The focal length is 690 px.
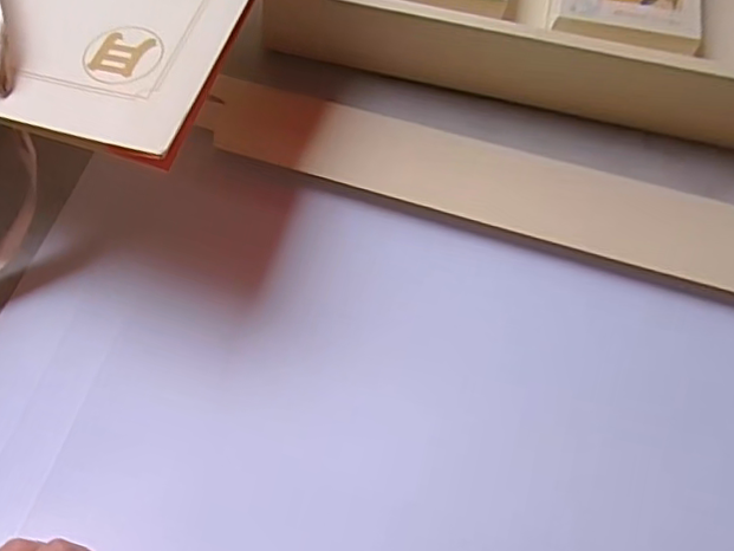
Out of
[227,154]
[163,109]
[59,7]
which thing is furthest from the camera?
[227,154]

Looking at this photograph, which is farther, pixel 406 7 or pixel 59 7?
pixel 406 7

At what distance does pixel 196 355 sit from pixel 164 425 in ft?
0.147

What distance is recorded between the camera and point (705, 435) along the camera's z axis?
422 millimetres

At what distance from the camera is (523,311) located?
43.8 centimetres

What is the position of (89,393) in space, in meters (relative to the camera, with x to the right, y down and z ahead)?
(-0.159, 0.067, 0.367)

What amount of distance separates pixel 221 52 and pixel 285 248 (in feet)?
0.421

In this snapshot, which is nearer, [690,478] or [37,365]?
[37,365]

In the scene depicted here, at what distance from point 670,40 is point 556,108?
7.3 cm

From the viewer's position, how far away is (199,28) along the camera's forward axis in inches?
14.49

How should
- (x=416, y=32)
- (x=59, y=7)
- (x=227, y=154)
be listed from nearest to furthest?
(x=59, y=7)
(x=227, y=154)
(x=416, y=32)

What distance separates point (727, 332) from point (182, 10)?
0.361 m

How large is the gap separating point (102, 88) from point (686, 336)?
358mm

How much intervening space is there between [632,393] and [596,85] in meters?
0.213

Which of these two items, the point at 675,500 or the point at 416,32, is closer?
the point at 675,500

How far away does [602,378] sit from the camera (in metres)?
0.429

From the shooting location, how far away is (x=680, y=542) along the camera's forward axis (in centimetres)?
39.7

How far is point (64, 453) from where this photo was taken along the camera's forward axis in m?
0.349

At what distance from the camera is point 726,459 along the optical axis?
41.8 cm

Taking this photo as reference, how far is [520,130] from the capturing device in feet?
1.716

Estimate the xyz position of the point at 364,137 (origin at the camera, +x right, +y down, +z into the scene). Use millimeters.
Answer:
(-8, -90, 468)

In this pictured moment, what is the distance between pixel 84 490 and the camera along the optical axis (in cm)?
35.1

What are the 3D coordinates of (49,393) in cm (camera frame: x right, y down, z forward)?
(-18.1, 6.7, 36.1)
